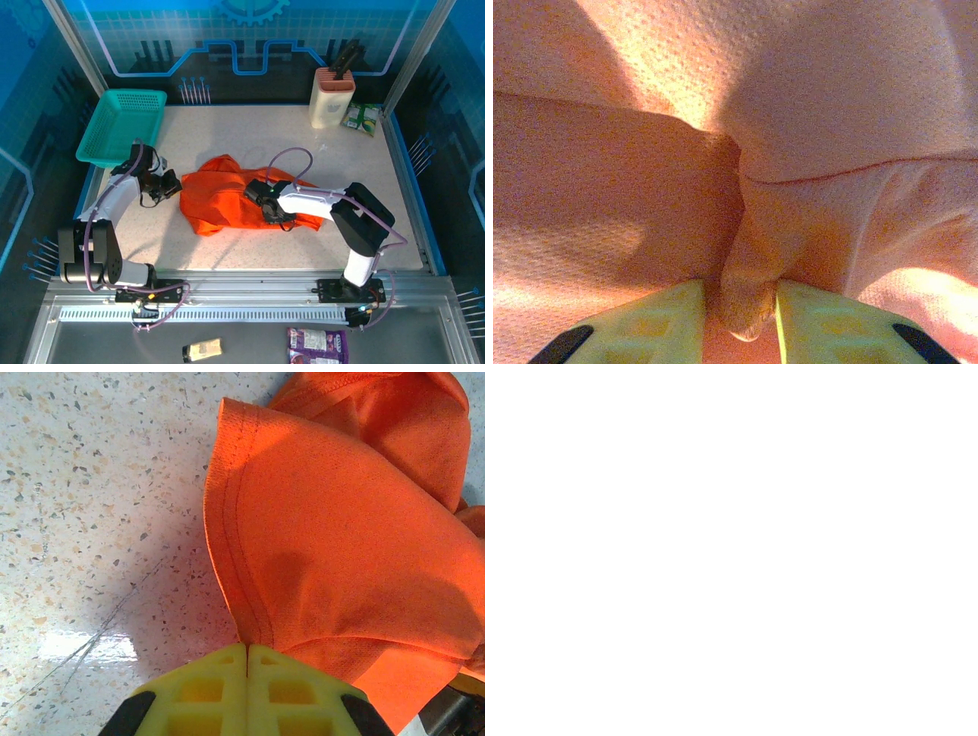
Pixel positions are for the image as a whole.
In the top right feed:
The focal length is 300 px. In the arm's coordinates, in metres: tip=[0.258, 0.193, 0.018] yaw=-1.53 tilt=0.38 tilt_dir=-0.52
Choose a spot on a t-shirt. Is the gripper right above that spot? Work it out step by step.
T-shirt: at (755, 280)
Where the gripper would land: (740, 295)
Offset right in the image: about 0.003 m
Offset up in the image: about 0.007 m
Image right, in the arm's axes = (cos(yaw), sin(yaw)) = (cos(-1.53), sin(-1.53)) = (0.041, -0.999)
Image up, in the arm's axes = (-sin(yaw), cos(yaw)) = (0.999, 0.041)
Move = offset right * image right + offset up * image up = 0.003 * (0.041, -0.999) + 0.007 * (0.999, 0.041) = (0.007, -0.003) m
Goal = tip + move = (0.258, 0.193) + (0.007, -0.003) = (0.265, 0.190) m
Distance to move = sqrt(0.007^2 + (-0.003)^2) = 0.008 m
Lined up (within 0.02 m)? 0.008 < 0.02, so yes
